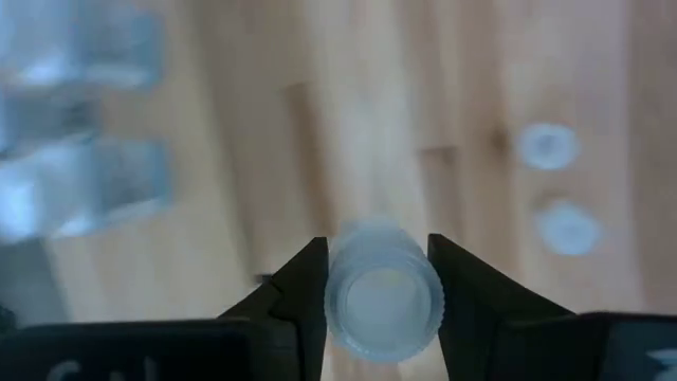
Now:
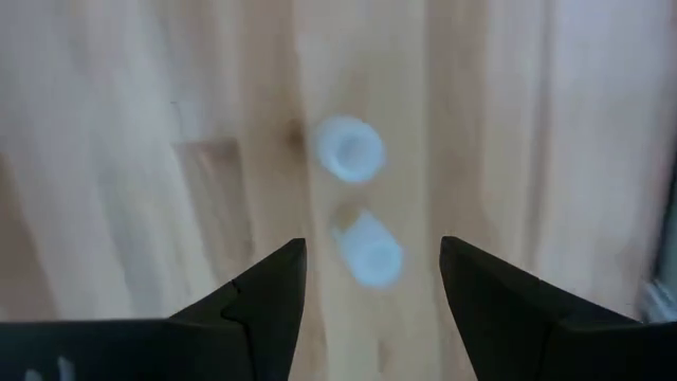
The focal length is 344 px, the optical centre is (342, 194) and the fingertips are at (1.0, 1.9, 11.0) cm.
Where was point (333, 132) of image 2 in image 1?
[532, 134]
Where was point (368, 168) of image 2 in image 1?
[563, 159]
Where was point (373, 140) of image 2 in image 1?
[569, 138]
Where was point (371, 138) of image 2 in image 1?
[567, 136]
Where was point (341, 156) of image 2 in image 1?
[538, 150]
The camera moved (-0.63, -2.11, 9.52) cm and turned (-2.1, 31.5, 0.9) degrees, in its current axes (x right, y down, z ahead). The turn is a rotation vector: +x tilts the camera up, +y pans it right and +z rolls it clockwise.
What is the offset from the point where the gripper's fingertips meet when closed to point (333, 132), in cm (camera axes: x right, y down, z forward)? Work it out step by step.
In image 1: (532, 134)
Lens distortion: small
Without the rotation = (532, 134) rotated by (2.1, -31.5, -0.9) degrees = (326, 128)
Parallax in x = 326 − 333 = -7 px, too small to triangulate
Estimated depth ≈ 18.1 cm
Right of the camera = (x − centre x) × depth ÷ focal length = (333 − 342) × 18.1 ÷ 344 = -0.5 cm
Down from the camera = (y − centre y) × depth ÷ focal length = (132 − 194) × 18.1 ÷ 344 = -3.3 cm
Offset = (right, down, depth) − fingertips = (-0.5, -3.3, 18.1) − (1.0, 1.9, 11.0) = (-1.5, -5.2, 7.1) cm
Between the fingers? no
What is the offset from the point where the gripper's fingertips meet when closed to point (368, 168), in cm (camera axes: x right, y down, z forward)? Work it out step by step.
In image 1: (563, 159)
Lens distortion: small, but there's too little parallax to triangulate reliably
Estimated depth ≈ 18.3 cm
Right of the camera = (x − centre x) × depth ÷ focal length = (368 − 342) × 18.3 ÷ 344 = 1.4 cm
Down from the camera = (y − centre y) × depth ÷ focal length = (168 − 194) × 18.3 ÷ 344 = -1.4 cm
Offset = (right, down, depth) − fingertips = (1.4, -1.4, 18.3) − (1.0, 1.9, 11.0) = (0.4, -3.3, 7.3) cm
Between the fingers? no
